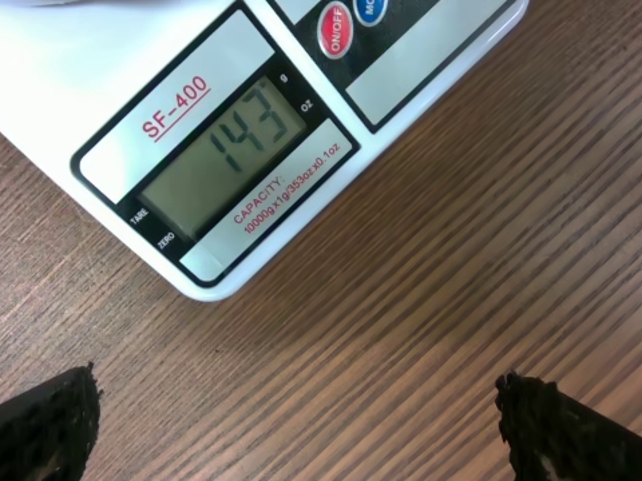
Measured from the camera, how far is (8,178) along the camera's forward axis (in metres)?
0.138

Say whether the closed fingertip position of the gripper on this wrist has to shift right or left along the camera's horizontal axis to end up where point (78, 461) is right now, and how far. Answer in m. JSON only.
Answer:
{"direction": "left", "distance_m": 0.047}

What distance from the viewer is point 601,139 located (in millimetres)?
170

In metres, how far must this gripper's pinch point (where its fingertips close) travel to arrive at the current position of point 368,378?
0.082

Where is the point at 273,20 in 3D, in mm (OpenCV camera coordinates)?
(-14, -63, 123)

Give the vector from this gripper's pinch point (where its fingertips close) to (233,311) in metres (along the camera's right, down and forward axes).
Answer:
(-0.029, -0.008, 0.063)

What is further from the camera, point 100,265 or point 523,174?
point 523,174

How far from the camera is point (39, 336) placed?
0.147 meters

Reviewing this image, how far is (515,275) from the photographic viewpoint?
17.5 cm

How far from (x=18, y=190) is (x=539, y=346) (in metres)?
0.205

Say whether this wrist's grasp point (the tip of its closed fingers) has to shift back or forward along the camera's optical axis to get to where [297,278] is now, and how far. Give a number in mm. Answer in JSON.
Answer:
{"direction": "forward", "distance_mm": 65}

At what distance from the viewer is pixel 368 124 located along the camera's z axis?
0.449 feet

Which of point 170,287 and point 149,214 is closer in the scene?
point 149,214

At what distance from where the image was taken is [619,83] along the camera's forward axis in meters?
0.167

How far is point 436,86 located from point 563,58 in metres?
0.060

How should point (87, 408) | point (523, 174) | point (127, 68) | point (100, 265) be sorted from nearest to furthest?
point (87, 408), point (127, 68), point (100, 265), point (523, 174)

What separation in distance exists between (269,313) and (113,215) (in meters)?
0.064

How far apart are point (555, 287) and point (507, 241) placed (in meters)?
0.031

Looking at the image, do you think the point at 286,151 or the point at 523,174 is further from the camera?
the point at 523,174

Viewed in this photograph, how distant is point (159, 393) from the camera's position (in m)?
0.158

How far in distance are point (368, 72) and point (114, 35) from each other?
0.073 meters

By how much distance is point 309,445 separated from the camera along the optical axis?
172mm

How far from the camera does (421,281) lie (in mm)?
168

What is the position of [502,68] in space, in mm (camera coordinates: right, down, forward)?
(66, -63, 159)

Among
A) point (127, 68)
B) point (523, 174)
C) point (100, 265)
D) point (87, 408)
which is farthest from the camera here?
point (523, 174)

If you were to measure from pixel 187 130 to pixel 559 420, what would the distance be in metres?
0.114

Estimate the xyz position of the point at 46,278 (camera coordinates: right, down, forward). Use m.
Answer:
(-0.094, 0.013, 0.145)
